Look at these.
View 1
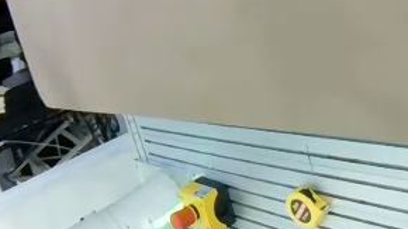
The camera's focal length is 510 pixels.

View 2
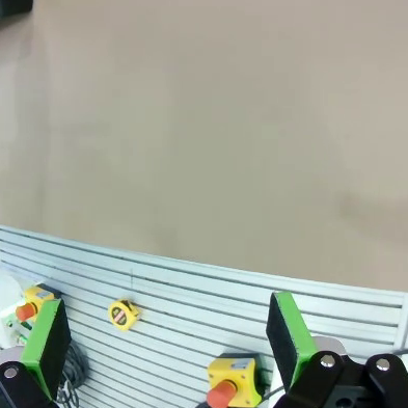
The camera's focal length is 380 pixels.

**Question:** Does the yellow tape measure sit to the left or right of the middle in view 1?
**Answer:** right

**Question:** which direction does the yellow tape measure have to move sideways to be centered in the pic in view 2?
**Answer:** right

